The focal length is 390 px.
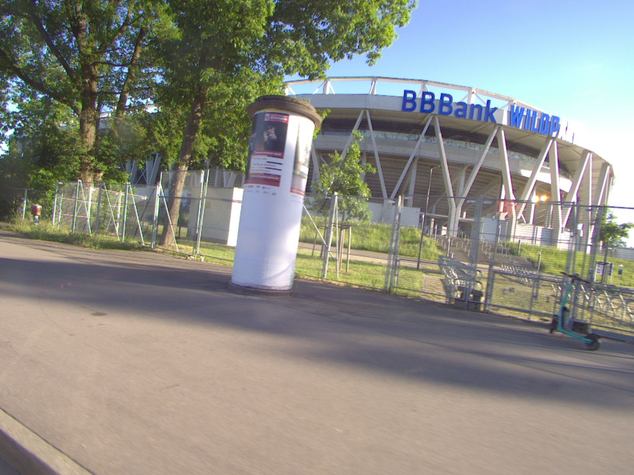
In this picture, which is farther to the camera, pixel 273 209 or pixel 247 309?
pixel 273 209

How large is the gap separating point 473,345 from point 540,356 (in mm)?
950

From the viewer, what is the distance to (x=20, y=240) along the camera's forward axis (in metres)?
13.4

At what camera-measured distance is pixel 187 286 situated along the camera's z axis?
8.28 meters

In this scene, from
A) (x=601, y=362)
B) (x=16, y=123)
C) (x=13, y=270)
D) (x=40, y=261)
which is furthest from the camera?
(x=16, y=123)

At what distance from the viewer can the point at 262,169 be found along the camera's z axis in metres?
8.10

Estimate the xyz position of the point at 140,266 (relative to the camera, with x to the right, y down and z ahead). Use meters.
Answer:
(-4.86, 0.77, 10.45)

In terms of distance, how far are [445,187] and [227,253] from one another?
48.1m

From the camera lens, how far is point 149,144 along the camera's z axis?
954 inches

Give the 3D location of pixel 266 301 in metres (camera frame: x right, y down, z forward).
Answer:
(-1.00, 1.22, 7.65)

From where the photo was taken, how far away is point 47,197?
70.3 feet

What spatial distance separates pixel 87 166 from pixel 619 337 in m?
24.6

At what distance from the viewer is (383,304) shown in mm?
9068

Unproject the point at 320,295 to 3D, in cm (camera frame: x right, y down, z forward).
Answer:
(7, 131, 908)

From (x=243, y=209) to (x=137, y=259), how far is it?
5.85 metres

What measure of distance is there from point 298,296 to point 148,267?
4634 millimetres

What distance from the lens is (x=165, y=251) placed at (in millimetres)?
15785

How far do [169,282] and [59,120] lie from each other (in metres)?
38.0

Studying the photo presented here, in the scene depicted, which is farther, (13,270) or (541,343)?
(13,270)

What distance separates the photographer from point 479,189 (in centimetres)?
7513

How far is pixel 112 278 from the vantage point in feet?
26.6

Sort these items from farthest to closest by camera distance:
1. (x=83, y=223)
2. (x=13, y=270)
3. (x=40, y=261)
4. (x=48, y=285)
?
(x=83, y=223) > (x=40, y=261) > (x=13, y=270) > (x=48, y=285)

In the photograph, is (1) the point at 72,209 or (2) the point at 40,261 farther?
(1) the point at 72,209
